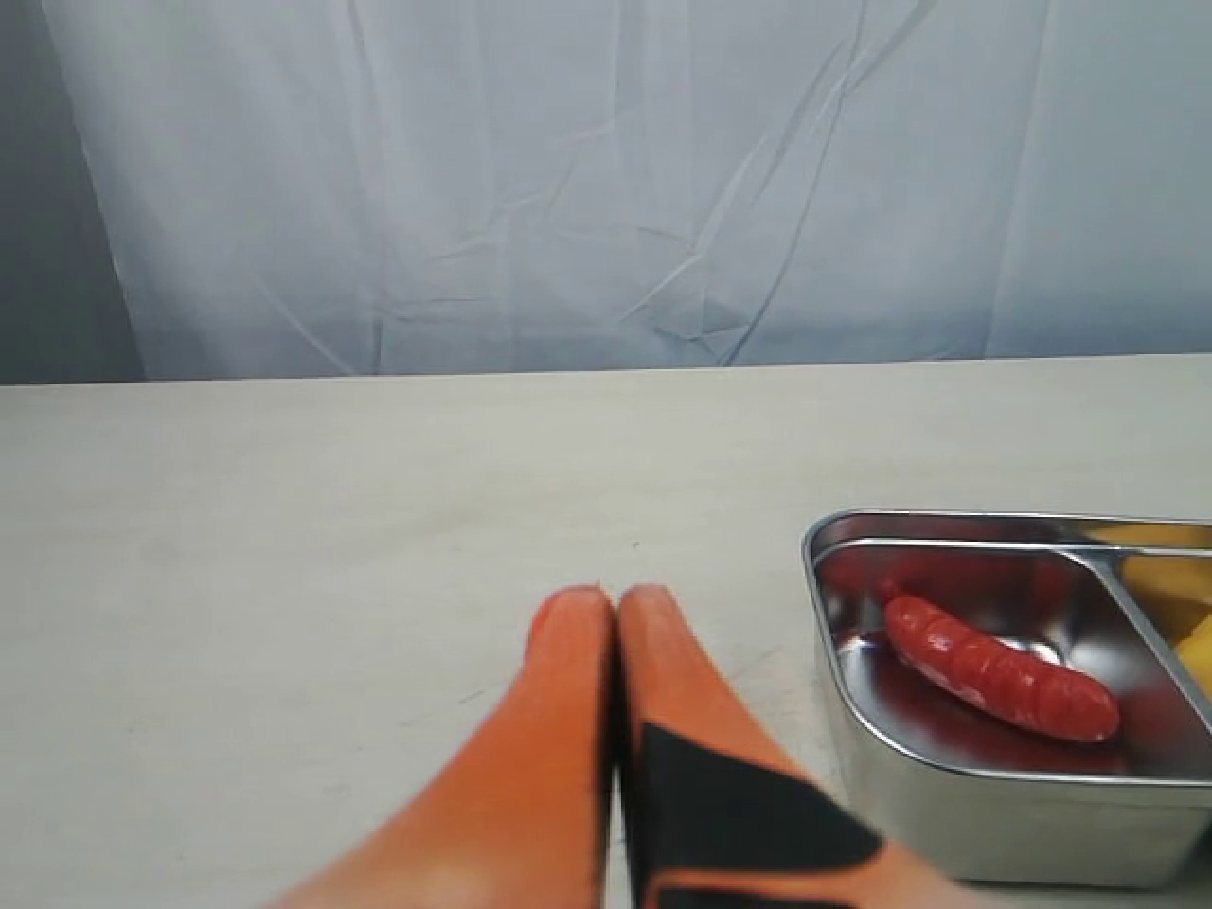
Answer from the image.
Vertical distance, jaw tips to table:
206 mm
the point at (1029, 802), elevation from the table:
49 mm
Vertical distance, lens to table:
287 mm
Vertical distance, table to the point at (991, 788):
55 mm
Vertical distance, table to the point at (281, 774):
0 mm
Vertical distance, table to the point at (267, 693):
0 mm
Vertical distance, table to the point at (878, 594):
24 mm
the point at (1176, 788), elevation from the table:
59 mm
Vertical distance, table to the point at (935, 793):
46 mm
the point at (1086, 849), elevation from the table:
25 mm
